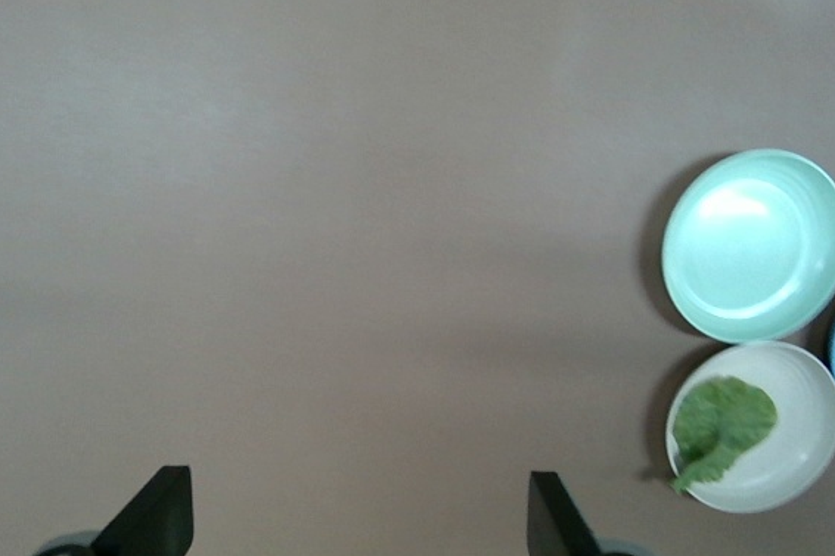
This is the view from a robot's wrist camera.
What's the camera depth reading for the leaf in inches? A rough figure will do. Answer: 25 inches
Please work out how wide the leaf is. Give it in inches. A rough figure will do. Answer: 4 inches
